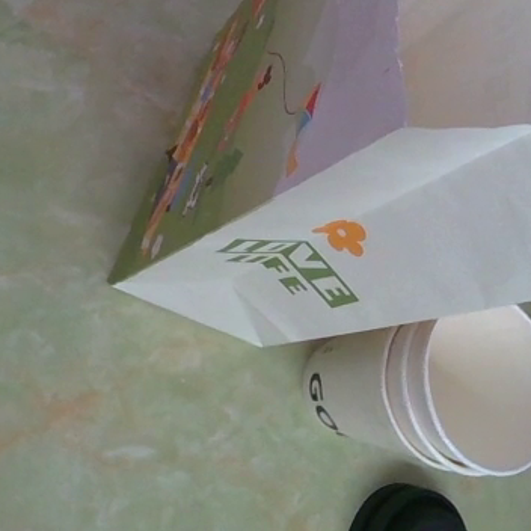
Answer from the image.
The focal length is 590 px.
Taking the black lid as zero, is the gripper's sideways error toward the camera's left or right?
left
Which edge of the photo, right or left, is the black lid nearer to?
right
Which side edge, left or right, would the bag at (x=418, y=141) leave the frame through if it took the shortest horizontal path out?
right
